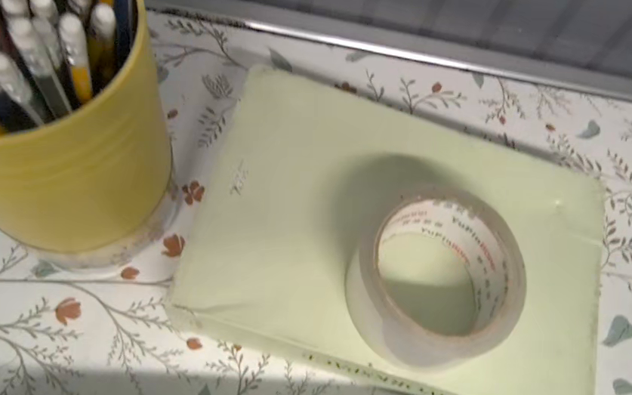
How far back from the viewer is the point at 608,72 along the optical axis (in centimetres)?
50.3

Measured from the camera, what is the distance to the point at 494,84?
1.478ft

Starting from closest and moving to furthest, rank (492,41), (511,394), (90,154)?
(90,154)
(511,394)
(492,41)

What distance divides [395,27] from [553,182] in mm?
206

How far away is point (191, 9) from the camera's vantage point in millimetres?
457

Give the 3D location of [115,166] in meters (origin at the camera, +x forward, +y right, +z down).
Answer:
(0.244, -0.093, -0.012)

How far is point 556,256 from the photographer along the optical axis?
0.340 metres

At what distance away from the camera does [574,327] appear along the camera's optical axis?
319 millimetres

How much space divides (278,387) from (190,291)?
82mm

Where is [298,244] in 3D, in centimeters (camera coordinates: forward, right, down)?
(31.9, -1.0, 2.9)

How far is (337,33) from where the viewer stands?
45.6 cm

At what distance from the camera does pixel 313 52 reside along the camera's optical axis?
43.7 centimetres

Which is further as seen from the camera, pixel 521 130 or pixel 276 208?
pixel 521 130

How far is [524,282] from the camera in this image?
10.97 inches

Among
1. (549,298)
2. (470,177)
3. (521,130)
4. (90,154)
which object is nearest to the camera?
(90,154)

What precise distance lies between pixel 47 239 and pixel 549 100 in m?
0.404

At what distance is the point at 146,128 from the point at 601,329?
0.340 m

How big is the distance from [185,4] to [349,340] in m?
0.311

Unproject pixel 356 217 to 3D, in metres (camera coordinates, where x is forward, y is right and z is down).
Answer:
(0.332, 0.028, 0.014)

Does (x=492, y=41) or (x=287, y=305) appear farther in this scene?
(x=492, y=41)

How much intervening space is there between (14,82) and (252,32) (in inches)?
11.11

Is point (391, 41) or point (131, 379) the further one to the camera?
point (391, 41)

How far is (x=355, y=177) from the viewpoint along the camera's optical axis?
34.4 cm
